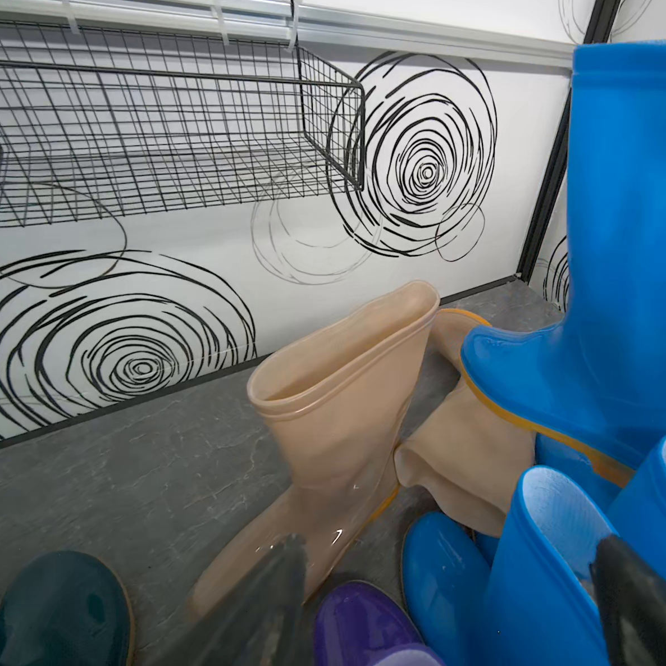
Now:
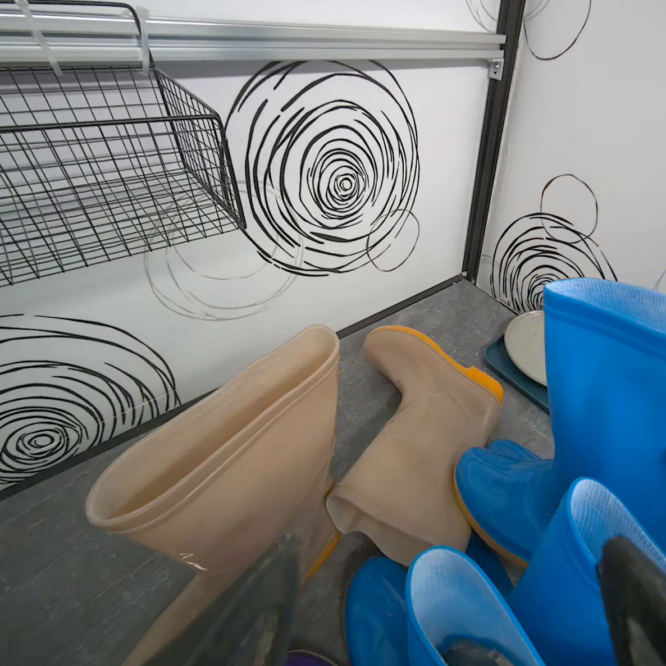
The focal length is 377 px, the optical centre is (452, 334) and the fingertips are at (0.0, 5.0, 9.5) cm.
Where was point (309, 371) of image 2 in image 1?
[408, 321]
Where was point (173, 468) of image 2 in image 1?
[307, 376]
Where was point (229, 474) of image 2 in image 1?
[346, 392]
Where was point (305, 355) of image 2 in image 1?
[407, 305]
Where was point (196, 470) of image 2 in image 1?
[325, 381]
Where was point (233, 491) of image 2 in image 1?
[346, 411]
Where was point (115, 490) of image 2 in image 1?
[268, 382]
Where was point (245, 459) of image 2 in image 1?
[355, 385]
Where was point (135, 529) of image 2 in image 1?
[280, 416]
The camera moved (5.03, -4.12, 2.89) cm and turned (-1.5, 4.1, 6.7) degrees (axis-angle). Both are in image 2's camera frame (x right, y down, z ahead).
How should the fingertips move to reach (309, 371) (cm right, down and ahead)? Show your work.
Match in image 1: (408, 321)
Lens distortion: small
Corrected for the turn = (408, 321) rotated by (1.5, -4.1, -6.7) degrees = (379, 318)
Shift in x = 379 - 309 = 70 px
Pixels from centre = 379 - 452 = -73 px
Depth = (focal length · move right - pixels from centre · move ahead) / shift = (377 · 5.03 - (-73) · 2.89) / 70 = (1896.31 - (-210.97)) / 70 = 2107.28 / 70 = 30.1 cm
Right of the camera ≈ -11.4 cm
Down from the camera ≈ 2.8 cm
Offset = (right, down, depth) - fingertips = (-11.4, 2.8, 30.1) - (0.0, 5.0, 9.5) = (-11.4, -2.2, 20.6) cm
Is that point where the fingertips would close? no
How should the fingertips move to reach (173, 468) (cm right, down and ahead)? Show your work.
Match in image 1: (307, 376)
Lens distortion: small
Corrected for the turn = (307, 376) rotated by (1.5, -4.1, -6.7) degrees = (281, 386)
Shift in x = 281 - 173 = 108 px
Pixels from centre = 281 - 452 = -171 px
Depth = (focal length · move right - pixels from centre · move ahead) / shift = (377 · 5.03 - (-171) · 2.89) / 108 = (1896.31 - (-494.19)) / 108 = 2390.5 / 108 = 22.1 cm
Right of the camera ≈ -16.4 cm
Down from the camera ≈ 7.4 cm
Offset = (right, down, depth) - fingertips = (-16.4, 7.4, 22.1) - (0.0, 5.0, 9.5) = (-16.4, 2.4, 12.6) cm
Is that point where the fingertips would close? no
